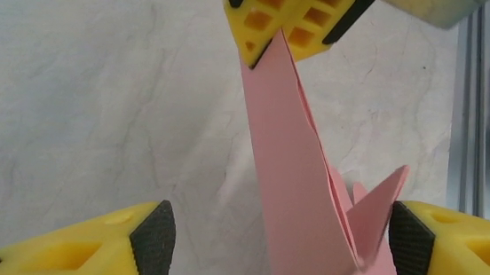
how far r the fingers from the pink sheet located at x=329, y=253
Answer in cm.
Answer:
The fingertips are 1.6 cm from the pink sheet located at x=329, y=253.
